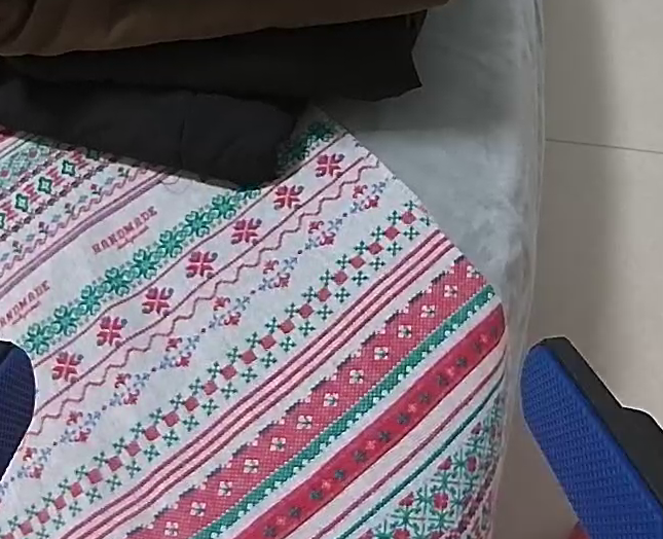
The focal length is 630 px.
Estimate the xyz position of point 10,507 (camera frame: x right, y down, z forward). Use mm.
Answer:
(-144, 116, 256)

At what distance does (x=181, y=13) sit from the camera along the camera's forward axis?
294 mm

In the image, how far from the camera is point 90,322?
1.005ft

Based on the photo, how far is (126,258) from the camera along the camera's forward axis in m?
0.325

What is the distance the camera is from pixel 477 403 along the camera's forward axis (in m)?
0.269

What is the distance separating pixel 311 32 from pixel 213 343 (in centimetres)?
16.3

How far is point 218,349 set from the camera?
29.2cm

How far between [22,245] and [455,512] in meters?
0.272

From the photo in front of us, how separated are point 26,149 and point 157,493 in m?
0.247

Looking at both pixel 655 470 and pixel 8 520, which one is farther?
pixel 8 520

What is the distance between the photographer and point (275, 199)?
0.335m

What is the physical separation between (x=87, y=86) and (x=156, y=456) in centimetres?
21.3

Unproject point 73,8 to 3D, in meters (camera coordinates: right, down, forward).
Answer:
(-0.136, -0.135, 0.297)

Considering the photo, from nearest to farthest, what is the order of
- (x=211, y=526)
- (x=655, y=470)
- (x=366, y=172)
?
(x=655, y=470), (x=211, y=526), (x=366, y=172)

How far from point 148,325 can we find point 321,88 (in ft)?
0.492

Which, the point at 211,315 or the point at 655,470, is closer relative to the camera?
the point at 655,470

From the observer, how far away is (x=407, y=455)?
256mm

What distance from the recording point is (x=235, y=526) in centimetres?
24.5

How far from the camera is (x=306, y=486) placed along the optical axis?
253 mm

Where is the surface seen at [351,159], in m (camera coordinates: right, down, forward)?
(0.011, -0.059, 0.344)

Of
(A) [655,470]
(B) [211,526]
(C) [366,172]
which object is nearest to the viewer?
(A) [655,470]

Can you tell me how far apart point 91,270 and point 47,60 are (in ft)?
0.419

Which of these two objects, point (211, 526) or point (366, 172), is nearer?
point (211, 526)
